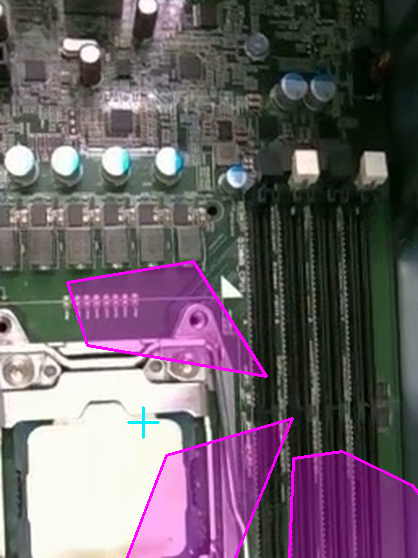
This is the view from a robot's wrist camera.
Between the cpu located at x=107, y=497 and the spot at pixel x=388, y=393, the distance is 9 centimetres.
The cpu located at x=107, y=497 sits 17 centimetres from the camera.
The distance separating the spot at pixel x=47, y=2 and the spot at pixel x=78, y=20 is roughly 1 centimetre.
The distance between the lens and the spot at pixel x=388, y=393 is 20 centimetres.
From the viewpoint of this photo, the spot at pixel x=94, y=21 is 19 centimetres away.
